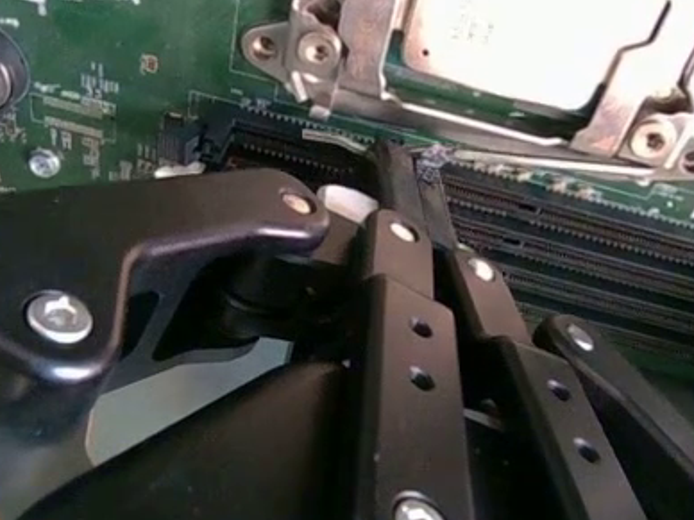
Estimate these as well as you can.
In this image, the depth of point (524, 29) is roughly thirteen centimetres.
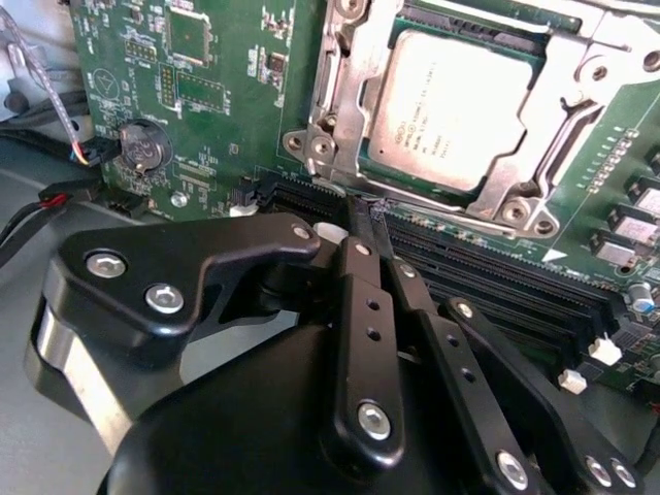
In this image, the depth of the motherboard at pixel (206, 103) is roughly sixteen centimetres.
